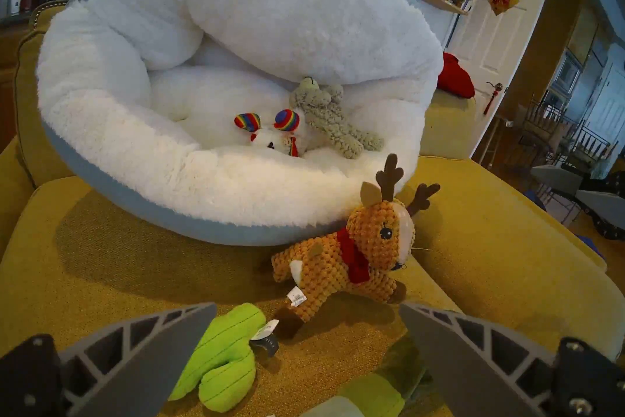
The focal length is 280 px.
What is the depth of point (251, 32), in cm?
29.8
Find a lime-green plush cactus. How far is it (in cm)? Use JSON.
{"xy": [221, 364], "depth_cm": 21.2}
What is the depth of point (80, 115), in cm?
22.5
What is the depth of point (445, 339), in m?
0.08
